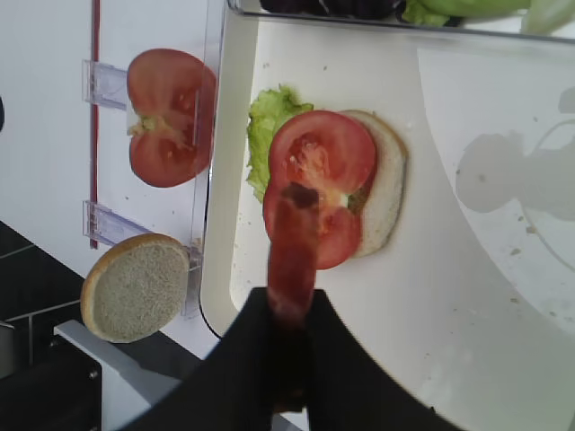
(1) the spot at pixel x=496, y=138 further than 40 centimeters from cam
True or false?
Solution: false
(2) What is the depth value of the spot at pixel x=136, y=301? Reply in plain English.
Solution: The depth of the spot at pixel x=136, y=301 is 33 centimeters.
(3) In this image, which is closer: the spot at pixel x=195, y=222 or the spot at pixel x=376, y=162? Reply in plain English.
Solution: Measured from the camera, the closer of the spot at pixel x=195, y=222 and the spot at pixel x=376, y=162 is the spot at pixel x=376, y=162.
